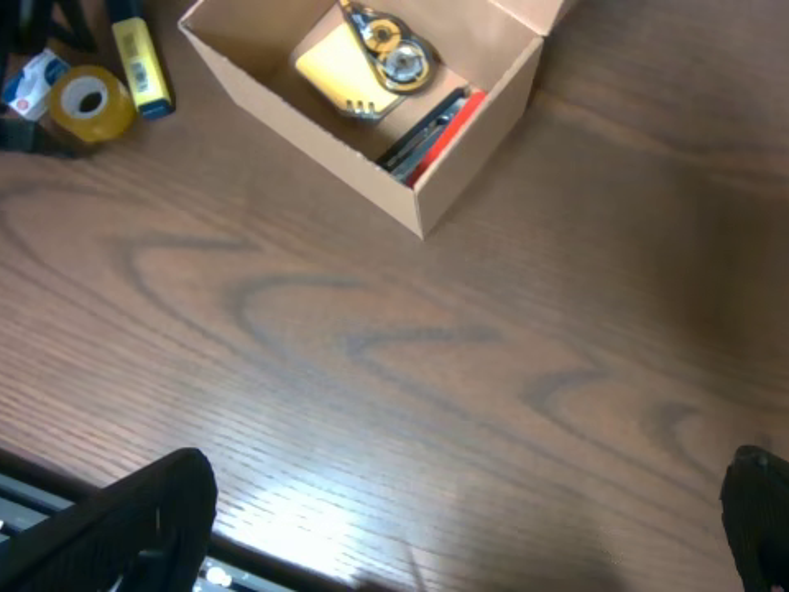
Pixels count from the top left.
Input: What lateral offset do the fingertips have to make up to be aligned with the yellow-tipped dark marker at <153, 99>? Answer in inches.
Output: Maybe 9.4 in to the left.
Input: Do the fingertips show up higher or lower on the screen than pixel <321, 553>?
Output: In the shot, the fingertips appear higher than pixel <321, 553>.
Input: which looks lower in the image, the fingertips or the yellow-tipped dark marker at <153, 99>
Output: In the image, the fingertips appear lower than the yellow-tipped dark marker at <153, 99>.
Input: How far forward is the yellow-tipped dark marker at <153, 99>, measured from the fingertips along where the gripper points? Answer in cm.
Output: Approximately 36.1 cm.
